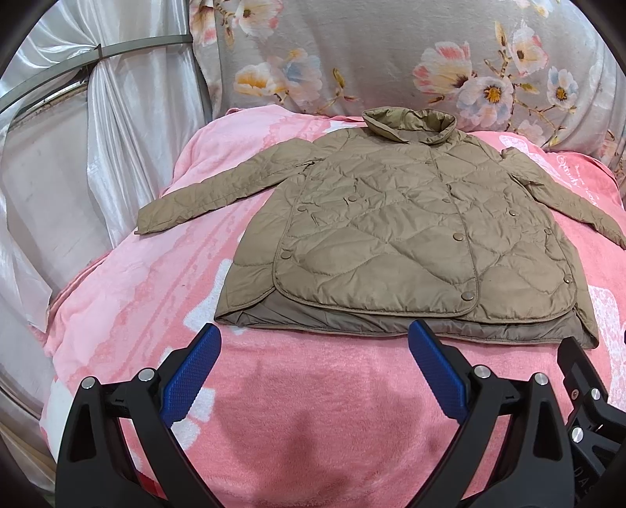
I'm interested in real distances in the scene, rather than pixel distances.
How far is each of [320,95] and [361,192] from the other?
1.630 feet

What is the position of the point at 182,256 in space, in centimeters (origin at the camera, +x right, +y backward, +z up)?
(-21.6, -35.6, -0.5)

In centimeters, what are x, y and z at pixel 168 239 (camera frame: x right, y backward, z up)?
(-27.2, -39.5, 2.5)

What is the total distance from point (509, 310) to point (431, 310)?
0.090 meters

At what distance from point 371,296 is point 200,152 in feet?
2.052

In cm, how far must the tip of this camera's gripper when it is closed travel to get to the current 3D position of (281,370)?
11.6

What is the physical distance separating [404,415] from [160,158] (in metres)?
0.734

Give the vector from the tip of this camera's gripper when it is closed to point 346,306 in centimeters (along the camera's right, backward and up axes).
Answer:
(3.1, -9.0, -1.6)

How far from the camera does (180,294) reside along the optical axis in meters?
0.300

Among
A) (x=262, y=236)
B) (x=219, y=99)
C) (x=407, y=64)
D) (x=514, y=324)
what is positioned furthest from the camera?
(x=219, y=99)

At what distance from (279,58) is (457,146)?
569 mm

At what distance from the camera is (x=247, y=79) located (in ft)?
2.027

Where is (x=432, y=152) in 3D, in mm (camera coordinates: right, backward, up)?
(272, -466, 228)

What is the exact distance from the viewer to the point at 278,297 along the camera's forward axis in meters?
0.253

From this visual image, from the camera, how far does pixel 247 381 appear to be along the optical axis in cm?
20.5

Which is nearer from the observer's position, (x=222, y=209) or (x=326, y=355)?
(x=326, y=355)

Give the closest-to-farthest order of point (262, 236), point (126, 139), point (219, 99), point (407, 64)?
1. point (262, 236)
2. point (126, 139)
3. point (407, 64)
4. point (219, 99)

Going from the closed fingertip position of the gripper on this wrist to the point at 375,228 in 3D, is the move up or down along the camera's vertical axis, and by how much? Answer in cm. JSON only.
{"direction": "up", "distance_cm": 6.6}

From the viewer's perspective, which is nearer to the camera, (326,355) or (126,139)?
(326,355)

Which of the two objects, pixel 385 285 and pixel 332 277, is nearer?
pixel 385 285

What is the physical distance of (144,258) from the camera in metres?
0.369

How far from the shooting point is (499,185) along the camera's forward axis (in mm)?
344

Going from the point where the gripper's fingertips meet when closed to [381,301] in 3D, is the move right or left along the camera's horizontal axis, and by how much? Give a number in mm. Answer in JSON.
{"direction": "right", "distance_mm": 63}

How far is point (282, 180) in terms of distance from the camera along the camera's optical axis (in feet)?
1.492

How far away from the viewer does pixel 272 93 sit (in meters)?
0.670

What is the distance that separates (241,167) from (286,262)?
34.5cm

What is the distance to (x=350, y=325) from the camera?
0.707 ft
